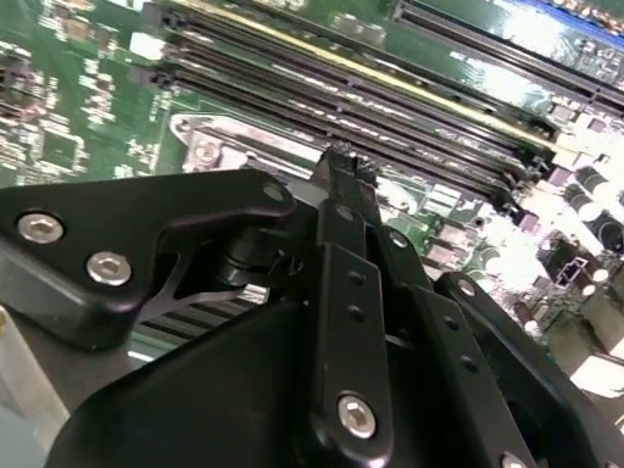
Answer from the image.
Q: Tell me which of the surface at (356, 332) and the surface at (174, 32) sits nearer to the lens.
A: surface at (356, 332)
Q: Is the surface at (345, 123) at less than 24 centimeters from the camera? (yes/no)
A: yes
Q: How far into the scene is the surface at (418, 180), counting from the camera (cm)? Leave out the unit.
A: 19.1
Q: Given the surface at (93, 237) and the surface at (212, 269), return the one closer to the camera.
A: surface at (93, 237)
Q: What depth would a depth sensor at the camera report for the surface at (555, 140) (cm)? Leave out the unit.
A: 16.4
